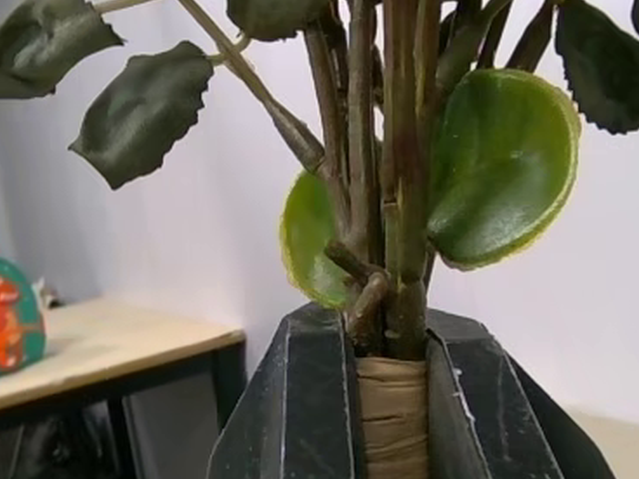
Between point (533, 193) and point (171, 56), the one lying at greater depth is point (171, 56).
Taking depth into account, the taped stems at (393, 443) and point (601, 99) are 6.0 cm apart.
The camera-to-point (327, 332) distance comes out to 8.4 cm.
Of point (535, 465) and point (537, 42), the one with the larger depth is point (537, 42).
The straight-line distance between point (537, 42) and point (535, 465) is 7.0 cm.
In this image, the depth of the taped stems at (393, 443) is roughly 8.1 cm.
